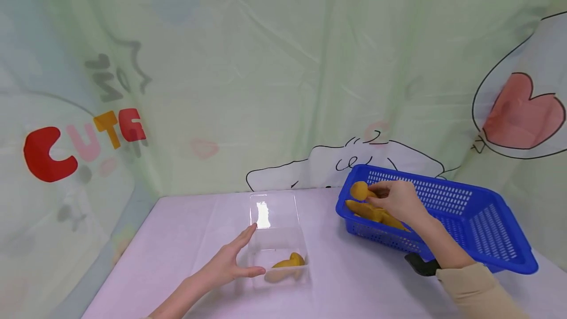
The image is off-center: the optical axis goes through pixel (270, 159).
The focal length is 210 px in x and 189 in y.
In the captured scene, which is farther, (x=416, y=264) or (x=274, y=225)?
(x=274, y=225)

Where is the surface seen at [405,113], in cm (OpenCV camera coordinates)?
(39.6, -15.2, 62.3)

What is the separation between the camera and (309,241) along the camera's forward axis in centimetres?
53.3

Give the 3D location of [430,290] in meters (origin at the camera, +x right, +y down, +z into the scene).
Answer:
(0.321, 0.290, 0.425)

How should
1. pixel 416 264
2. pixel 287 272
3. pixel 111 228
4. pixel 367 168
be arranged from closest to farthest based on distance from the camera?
1. pixel 416 264
2. pixel 287 272
3. pixel 111 228
4. pixel 367 168

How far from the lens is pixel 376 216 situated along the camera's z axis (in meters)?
0.508

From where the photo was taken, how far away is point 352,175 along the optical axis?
63.2 centimetres

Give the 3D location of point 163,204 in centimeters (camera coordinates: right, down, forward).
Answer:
(-35.5, 16.1, 70.4)

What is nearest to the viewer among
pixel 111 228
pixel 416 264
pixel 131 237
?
pixel 416 264

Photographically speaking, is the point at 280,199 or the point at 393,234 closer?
the point at 393,234

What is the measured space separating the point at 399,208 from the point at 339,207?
15.6 centimetres

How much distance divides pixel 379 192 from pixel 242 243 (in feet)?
1.017

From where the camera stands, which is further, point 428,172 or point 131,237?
point 428,172

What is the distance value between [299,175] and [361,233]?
259 millimetres

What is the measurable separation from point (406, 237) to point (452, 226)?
22.3 cm

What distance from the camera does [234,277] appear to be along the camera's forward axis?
384 millimetres

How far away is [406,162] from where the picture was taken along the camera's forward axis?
71.3 centimetres

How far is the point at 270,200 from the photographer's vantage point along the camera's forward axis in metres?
0.687

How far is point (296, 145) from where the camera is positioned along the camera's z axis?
62.0 cm

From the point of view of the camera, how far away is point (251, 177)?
27.93 inches

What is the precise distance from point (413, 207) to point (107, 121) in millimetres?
674

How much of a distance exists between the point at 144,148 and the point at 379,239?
68.7 cm

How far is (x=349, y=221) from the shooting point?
523mm
